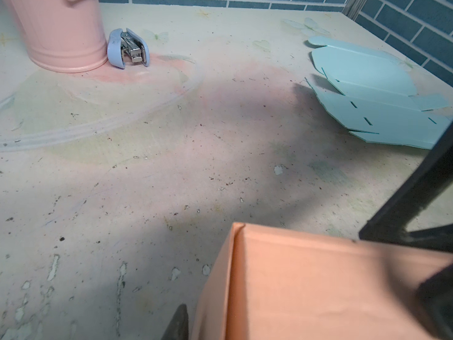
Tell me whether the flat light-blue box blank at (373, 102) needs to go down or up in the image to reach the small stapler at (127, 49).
up
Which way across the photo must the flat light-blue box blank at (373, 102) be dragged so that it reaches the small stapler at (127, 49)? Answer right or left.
left
